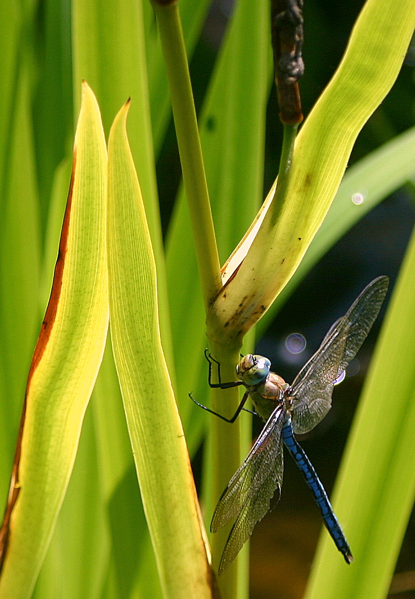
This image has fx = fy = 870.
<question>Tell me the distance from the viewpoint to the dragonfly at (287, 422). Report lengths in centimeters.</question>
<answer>26 cm</answer>
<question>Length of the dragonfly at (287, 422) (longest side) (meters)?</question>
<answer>0.10 m</answer>
